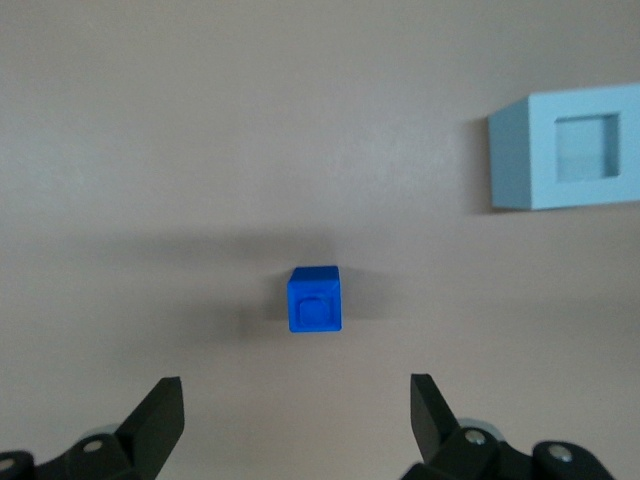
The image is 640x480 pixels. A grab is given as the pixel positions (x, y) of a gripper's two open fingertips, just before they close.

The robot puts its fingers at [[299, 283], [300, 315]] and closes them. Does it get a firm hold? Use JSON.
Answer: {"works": false, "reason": "too_narrow"}

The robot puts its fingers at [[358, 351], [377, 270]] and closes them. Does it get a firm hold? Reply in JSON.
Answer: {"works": false, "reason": "misses"}

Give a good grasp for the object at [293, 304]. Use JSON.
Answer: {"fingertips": [[279, 300], [351, 296]]}

